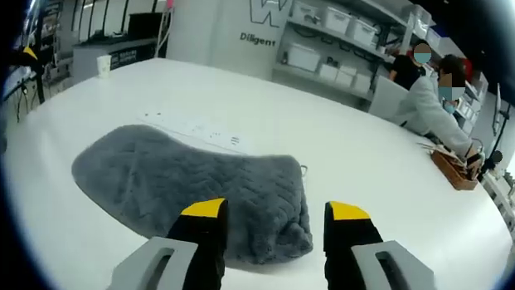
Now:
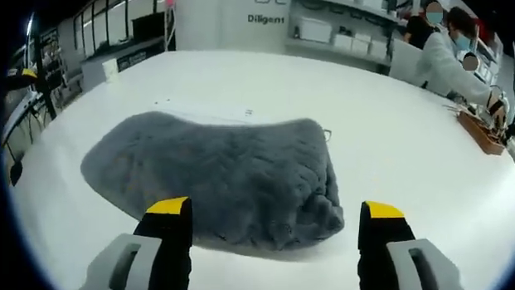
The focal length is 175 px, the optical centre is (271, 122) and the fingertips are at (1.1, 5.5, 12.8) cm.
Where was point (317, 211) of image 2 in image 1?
[291, 235]
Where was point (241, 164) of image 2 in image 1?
[229, 190]
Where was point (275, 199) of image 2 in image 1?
[258, 223]
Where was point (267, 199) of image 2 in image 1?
[251, 223]
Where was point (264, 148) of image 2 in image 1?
[251, 179]
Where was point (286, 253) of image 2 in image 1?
[265, 267]
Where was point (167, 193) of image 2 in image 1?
[163, 209]
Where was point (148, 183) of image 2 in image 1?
[143, 197]
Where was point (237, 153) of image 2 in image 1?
[224, 179]
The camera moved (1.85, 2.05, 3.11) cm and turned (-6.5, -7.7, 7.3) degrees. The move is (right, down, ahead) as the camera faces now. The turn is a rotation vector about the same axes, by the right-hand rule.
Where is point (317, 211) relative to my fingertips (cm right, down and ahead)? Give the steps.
Match in image 1: (291, 235)
Lens distortion: too large to triangulate
Depth by eye ≈ 13.4 cm
Right of the camera ≈ 4.0 cm
Down from the camera ≈ 7.7 cm
From the fingertips = (right, down, depth) − fingertips = (4.0, 7.7, 13.4) − (1.1, 5.5, 12.8) = (2.9, 2.2, 0.6) cm
Between the fingers? no
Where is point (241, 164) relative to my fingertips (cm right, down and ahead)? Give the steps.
Match in image 1: (229, 190)
Lens distortion: small
Without the rotation = (229, 190) rotated by (6.5, 7.7, -7.3) degrees = (261, 170)
Disparity in x = 261 − 241 = 20 px
Pixels from centre = 261 − 271 = -10 px
Depth = (focal length × move right − pixels from centre × move ahead) ÷ disparity = (175 × 1.85 − (-10) × 3.11) ÷ 20 = (323.75 − (-31.1)) ÷ 20 = 354.85 ÷ 20 = 17.7 cm
Right of the camera = (x − centre x) × depth ÷ focal length = (241 − 271) × 17.7 ÷ 175 = -3.0 cm
Down from the camera = (y − centre y) × depth ÷ focal length = (164 − 122) × 17.7 ÷ 175 = 4.2 cm
From the fingertips = (right, down, depth) − fingertips = (-3.0, 4.2, 17.7) − (1.1, 5.5, 12.8) = (-4.1, -1.3, 4.9) cm
Between the fingers? no
